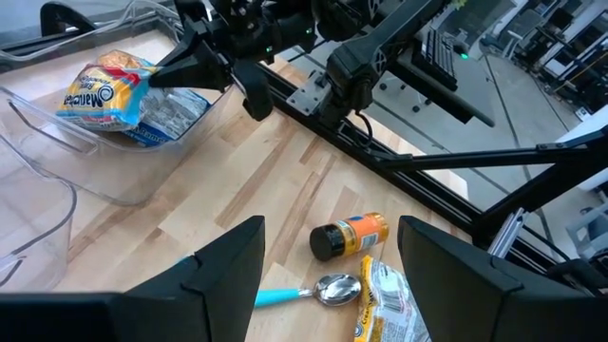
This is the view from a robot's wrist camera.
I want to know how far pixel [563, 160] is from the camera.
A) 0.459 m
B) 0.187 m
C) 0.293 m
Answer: A
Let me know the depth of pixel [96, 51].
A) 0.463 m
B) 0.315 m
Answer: A
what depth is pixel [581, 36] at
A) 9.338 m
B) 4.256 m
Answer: B
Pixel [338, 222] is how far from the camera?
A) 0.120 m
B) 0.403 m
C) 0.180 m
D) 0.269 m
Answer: B
